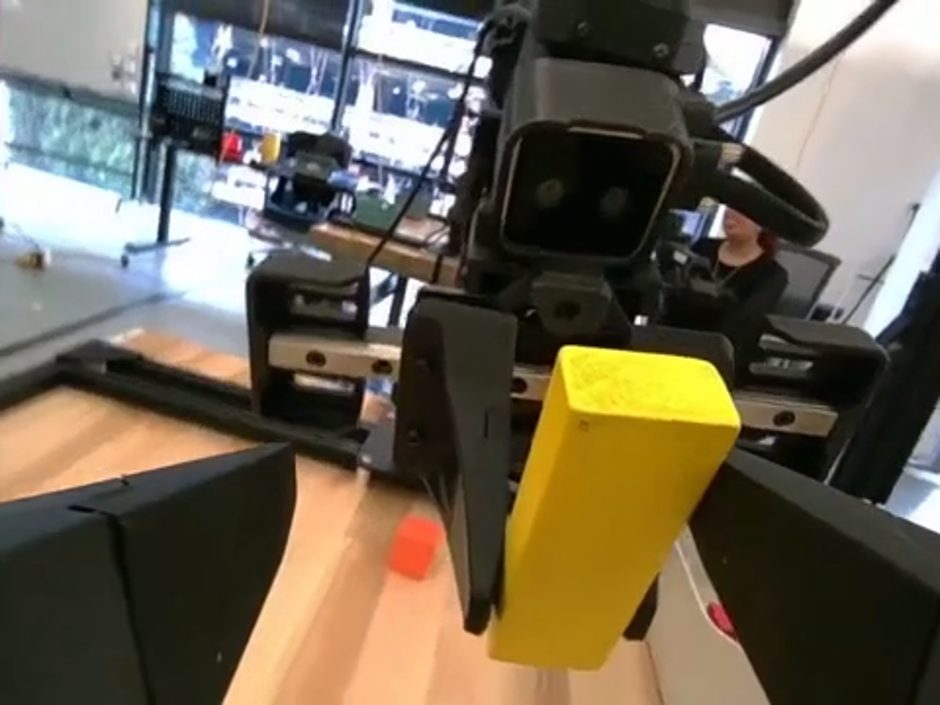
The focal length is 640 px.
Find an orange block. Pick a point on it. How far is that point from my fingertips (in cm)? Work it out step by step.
Where the fingertips would meet: at (486, 469), depth ~ 11.0 cm
Orange block: at (418, 535), depth ~ 48.2 cm
Forward = object depth - fingertip depth = 48.2 - 11.0 = 37.2 cm
Right of the fingertips ~ -1.7 cm
Down from the fingertips ~ 11.6 cm
Straight-line distance = sqrt(forward**2 + right**2 + down**2) = sqrt(37.2**2 + (-1.7)**2 + 11.6**2) = 39.0 cm
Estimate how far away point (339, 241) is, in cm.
190.2
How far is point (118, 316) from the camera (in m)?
3.013
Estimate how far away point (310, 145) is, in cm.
362.8
